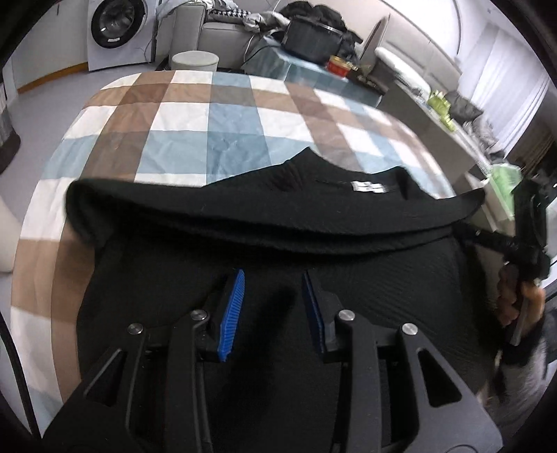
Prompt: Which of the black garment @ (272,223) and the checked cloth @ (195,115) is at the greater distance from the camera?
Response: the checked cloth

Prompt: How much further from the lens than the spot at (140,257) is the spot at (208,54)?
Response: approx. 95.3 cm

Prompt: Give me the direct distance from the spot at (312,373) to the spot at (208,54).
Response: approx. 162.5 cm

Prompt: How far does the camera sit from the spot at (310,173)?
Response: approx. 22.4 cm

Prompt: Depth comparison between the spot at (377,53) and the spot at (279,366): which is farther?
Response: the spot at (377,53)

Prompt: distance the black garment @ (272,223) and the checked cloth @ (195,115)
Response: approx. 19.1 cm

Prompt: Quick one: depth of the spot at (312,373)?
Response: approx. 11.8 cm

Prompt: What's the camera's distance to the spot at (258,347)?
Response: approx. 12.1 cm

